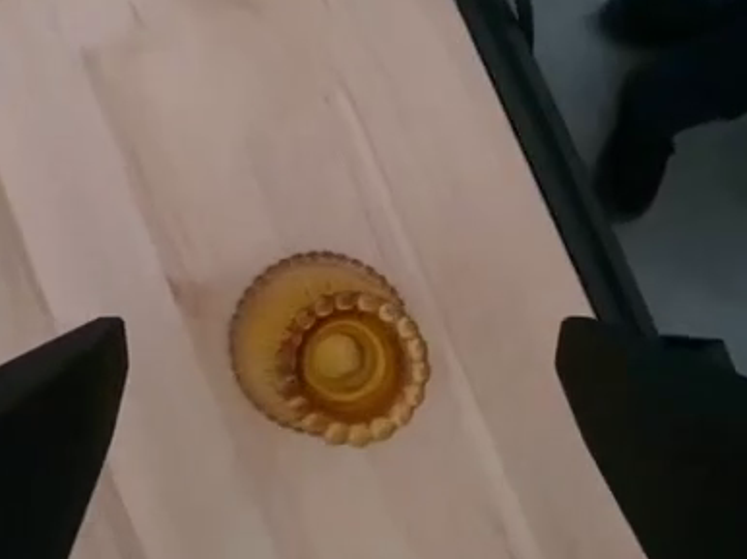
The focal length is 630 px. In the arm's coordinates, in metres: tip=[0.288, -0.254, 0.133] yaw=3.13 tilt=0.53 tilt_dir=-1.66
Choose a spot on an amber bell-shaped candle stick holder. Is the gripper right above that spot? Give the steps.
Amber bell-shaped candle stick holder: at (328, 349)
Going straight down, the gripper lands at: (323, 353)
Gap right in the picture ≈ 0.001 m
Gap up in the picture ≈ 0.001 m
Picture right, in the arm's axes = (cos(yaw), sin(yaw)) = (cos(3.13), sin(3.13)) = (-1.000, 0.012)
Picture up, in the arm's axes = (-sin(yaw), cos(yaw)) = (-0.012, -1.000)
Move = gap right × picture right + gap up × picture up = 0.001 × (-1.000, 0.012) + 0.001 × (-0.012, -1.000) = (-0.001, -0.001) m
New position = tip + move = (0.288, -0.254) + (-0.001, -0.001) = (0.287, -0.255) m
Distance to move = √((-0.001)² + (-0.001)²) = 0.001 m
Lined up (within 0.02 m)? 0.001 < 0.02, so yes
